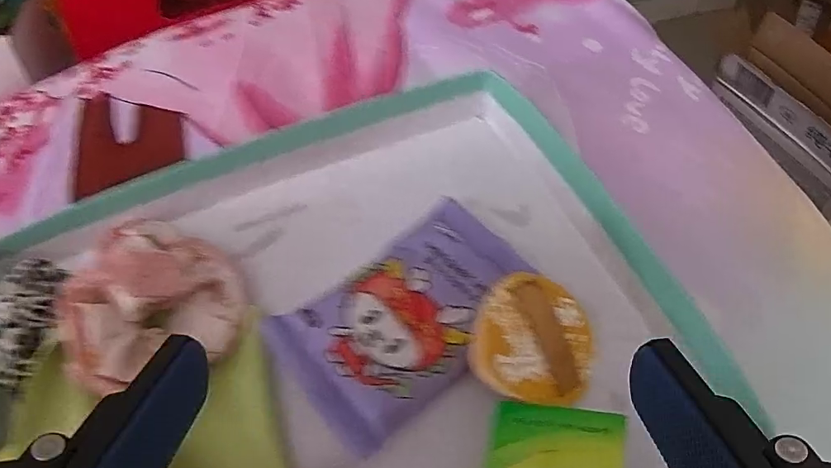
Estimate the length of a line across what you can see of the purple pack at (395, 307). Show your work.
Actual size ~ 5.3 cm
Endpoints: (362, 269), (457, 377)
Size in pixels = sqrt((457 - 362)**2 + (377 - 269)**2) = 144 px
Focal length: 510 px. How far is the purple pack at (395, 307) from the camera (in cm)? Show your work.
Distance from the camera = focal length * actual size / size in pixels = 510 * 5.3 / 144 = 18.8 cm
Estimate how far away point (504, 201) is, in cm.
23.8
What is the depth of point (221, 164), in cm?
22.8
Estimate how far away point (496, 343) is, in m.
0.165
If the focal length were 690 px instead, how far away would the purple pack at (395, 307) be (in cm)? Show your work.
Distance from the camera = focal length * actual size / size in pixels = 690 * 5.3 / 144 = 25.4 cm
